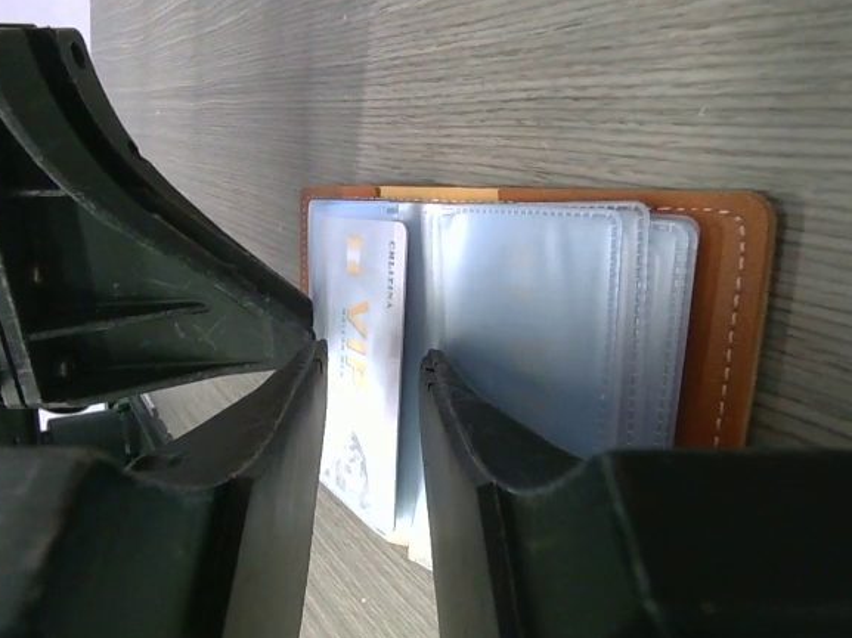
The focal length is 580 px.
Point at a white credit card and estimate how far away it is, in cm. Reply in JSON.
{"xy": [358, 254], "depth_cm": 16.9}
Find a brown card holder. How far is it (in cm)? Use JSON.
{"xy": [739, 220], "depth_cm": 9.1}
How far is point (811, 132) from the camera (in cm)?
8.5
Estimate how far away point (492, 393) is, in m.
0.131
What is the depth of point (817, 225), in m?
0.085
